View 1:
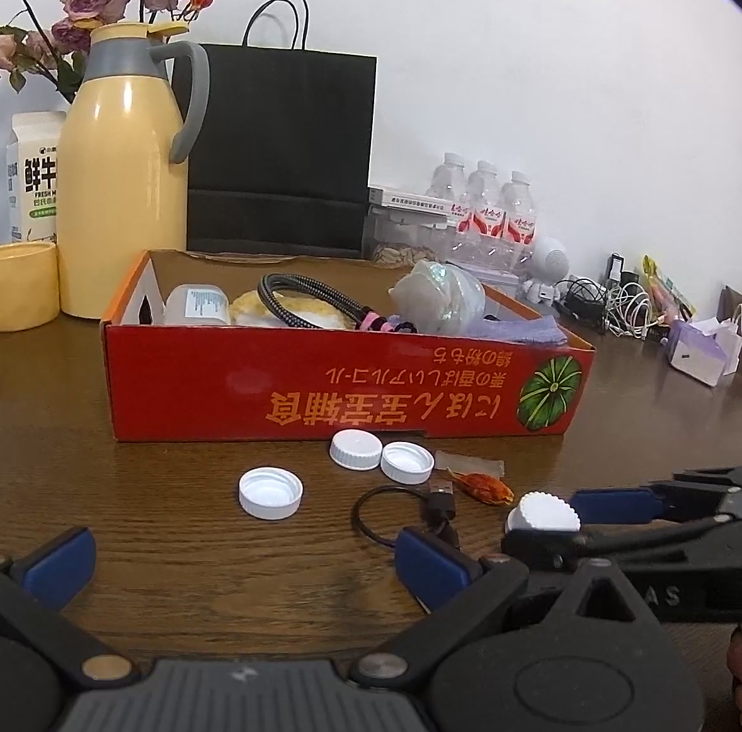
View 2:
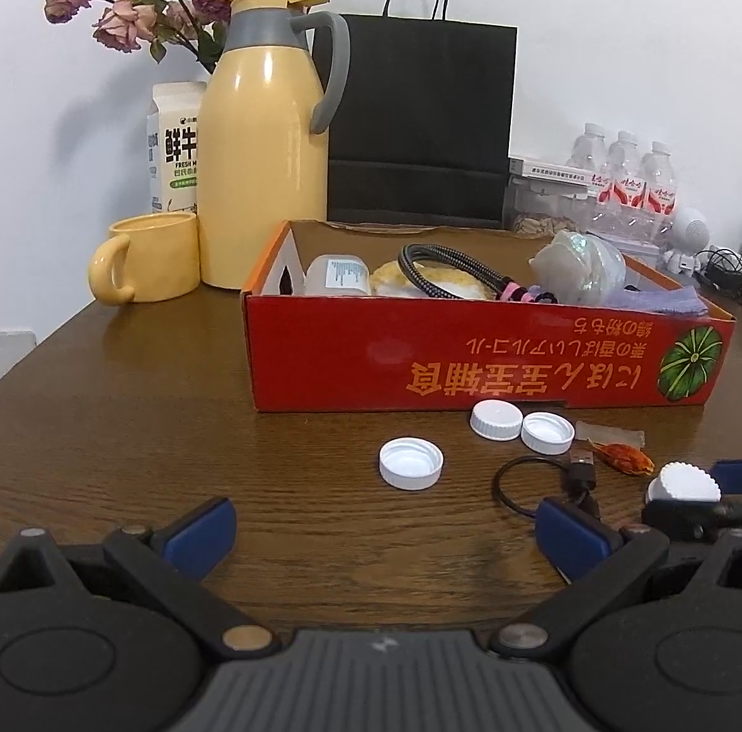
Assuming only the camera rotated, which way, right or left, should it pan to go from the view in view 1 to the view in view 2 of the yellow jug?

Left.

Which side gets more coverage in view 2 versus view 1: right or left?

Left.

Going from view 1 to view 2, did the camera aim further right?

No.

